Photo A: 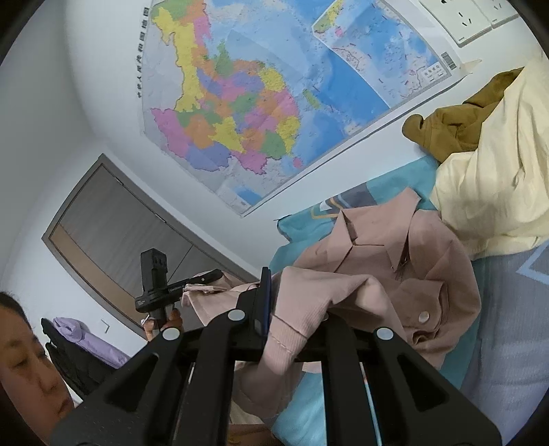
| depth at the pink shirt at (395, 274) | 26.7 cm |
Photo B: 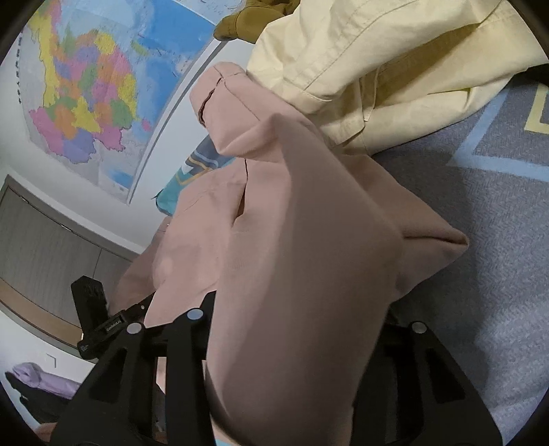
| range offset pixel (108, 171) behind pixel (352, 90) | 44.1 cm |
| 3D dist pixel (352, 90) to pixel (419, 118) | 4.5 cm |
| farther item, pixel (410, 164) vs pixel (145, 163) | Pixel (145, 163) |
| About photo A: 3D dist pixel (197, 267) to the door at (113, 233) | 79.6 cm |
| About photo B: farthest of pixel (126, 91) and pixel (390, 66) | Pixel (126, 91) |
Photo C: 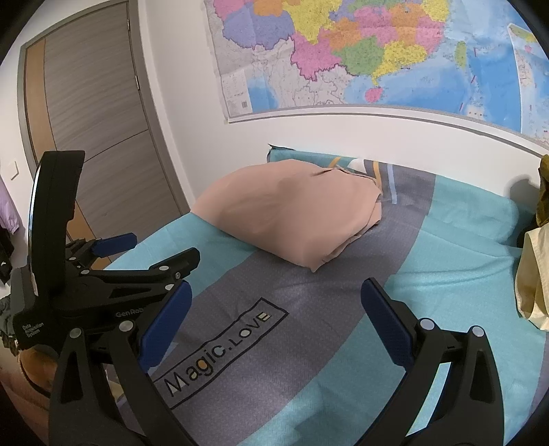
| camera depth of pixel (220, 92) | 56.5 cm |
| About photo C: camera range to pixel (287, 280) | 23.7 cm |
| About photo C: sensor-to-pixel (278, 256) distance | 25.6 cm |
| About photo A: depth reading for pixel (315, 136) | 42.9 cm |
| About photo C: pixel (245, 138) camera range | 59.6 cm |
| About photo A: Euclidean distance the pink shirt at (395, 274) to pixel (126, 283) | 178.8 cm |
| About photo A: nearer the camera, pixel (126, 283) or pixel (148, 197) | Pixel (126, 283) |
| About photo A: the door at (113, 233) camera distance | 139.3 cm |
